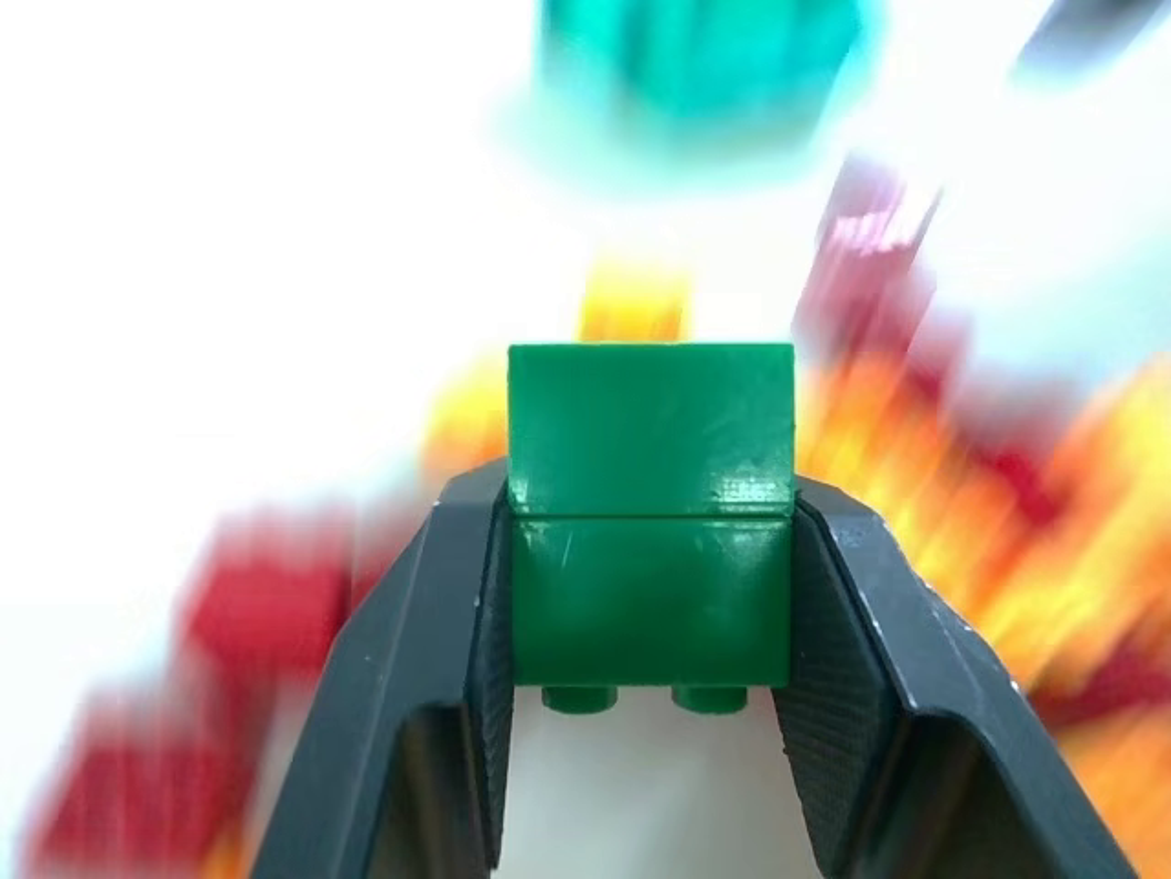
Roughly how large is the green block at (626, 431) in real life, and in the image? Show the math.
Real size ≈ 3.2 cm
Endpoints: (509, 431), (793, 431)
Size in the image = 793 - 509 = 284 px
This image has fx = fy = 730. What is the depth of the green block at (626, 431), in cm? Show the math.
Depth = focal length · real size / size in the image = 730 · 3.2 / 284 = 8.2 cm
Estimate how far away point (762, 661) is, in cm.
7.8
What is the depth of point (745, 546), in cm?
8.0
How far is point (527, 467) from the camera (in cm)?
8.3
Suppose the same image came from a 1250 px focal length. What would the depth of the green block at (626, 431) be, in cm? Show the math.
Depth = focal length · real size / size in the image = 1250 · 3.2 / 284 = 14.1 cm
